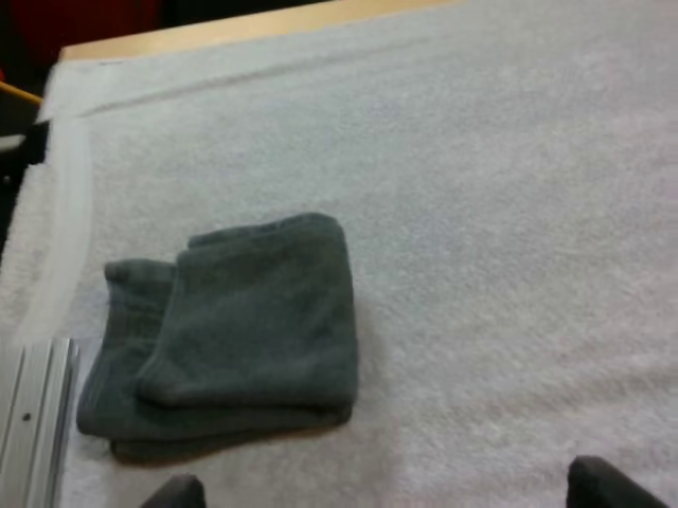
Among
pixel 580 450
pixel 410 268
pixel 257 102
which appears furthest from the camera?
pixel 257 102

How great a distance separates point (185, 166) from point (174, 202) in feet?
0.140

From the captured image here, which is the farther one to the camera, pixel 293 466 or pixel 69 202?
pixel 69 202

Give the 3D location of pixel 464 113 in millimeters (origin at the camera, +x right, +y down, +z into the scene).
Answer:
(94, -129, 548)

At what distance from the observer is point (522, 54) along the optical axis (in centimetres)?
59.0

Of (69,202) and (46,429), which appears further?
(69,202)

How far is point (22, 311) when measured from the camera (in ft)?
1.493

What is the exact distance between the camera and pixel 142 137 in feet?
1.879

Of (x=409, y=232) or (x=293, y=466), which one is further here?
(x=409, y=232)

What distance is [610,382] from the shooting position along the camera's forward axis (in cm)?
37.9

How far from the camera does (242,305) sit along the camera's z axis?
0.397 meters

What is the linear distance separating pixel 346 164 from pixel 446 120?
0.096 meters

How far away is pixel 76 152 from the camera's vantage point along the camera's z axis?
0.566 m

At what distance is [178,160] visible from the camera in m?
0.548

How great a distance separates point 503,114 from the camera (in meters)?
0.542

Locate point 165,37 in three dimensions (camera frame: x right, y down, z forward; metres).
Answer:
(-0.198, -0.241, 0.685)

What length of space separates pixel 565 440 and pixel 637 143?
10.27 inches

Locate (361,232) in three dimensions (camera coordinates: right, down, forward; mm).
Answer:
(6, -24, 474)

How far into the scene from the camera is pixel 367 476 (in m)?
0.358

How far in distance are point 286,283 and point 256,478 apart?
11.7 cm

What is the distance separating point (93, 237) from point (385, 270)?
0.227 m

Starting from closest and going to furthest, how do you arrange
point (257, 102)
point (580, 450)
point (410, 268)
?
point (580, 450), point (410, 268), point (257, 102)

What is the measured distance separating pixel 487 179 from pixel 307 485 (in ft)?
0.874
